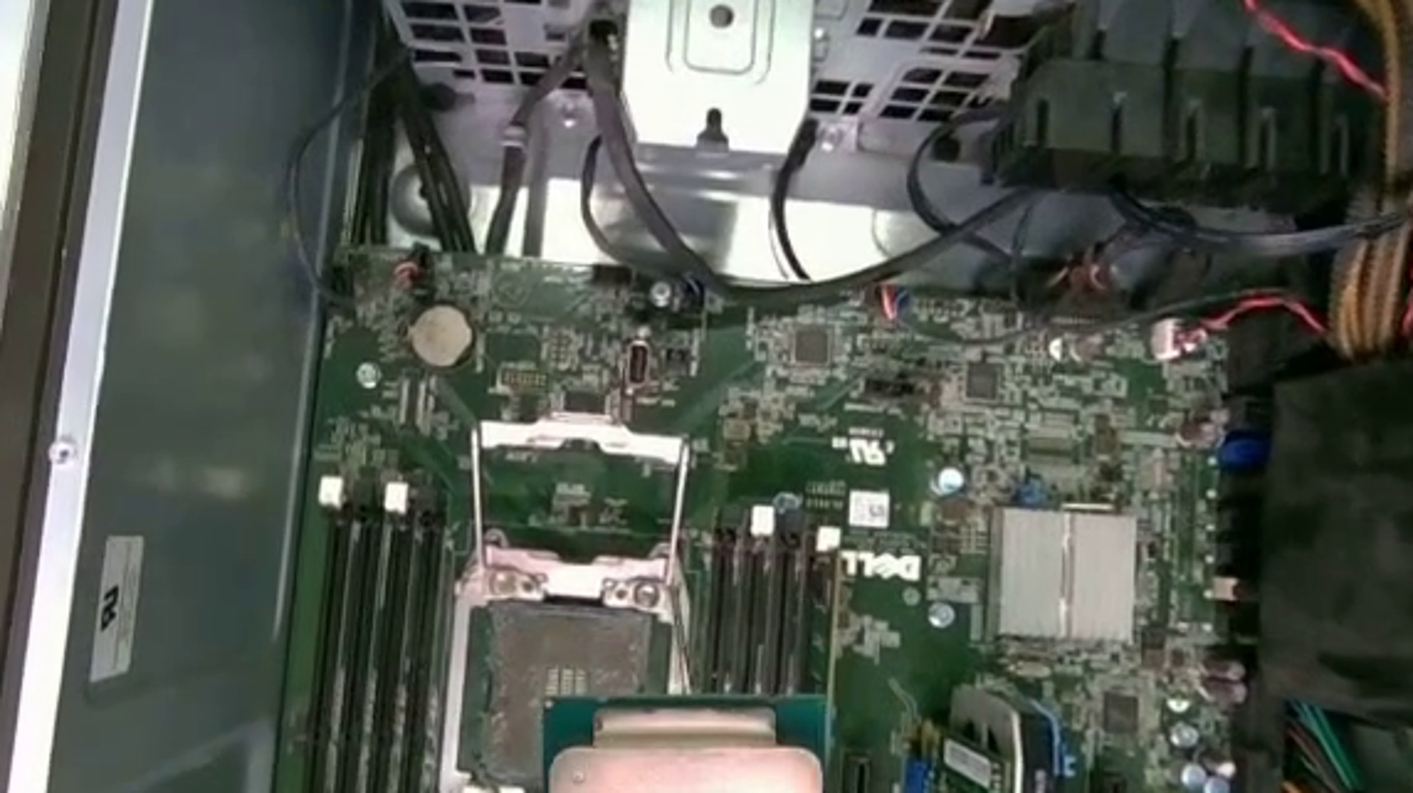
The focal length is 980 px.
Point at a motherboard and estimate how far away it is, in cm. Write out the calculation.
Position in the image: (596, 482)
Edges: (291, 597), (1214, 639)
Size in pixels = √((1214 − 291)² + (639 − 597)²) = 924 px
Actual size ≈ 30.4 cm
Depth = focal length × actual size / size in pixels = 980 × 30.4 / 924 = 32.2 cm
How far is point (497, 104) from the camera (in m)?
0.350
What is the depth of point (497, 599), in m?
0.316
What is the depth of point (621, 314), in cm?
32.9
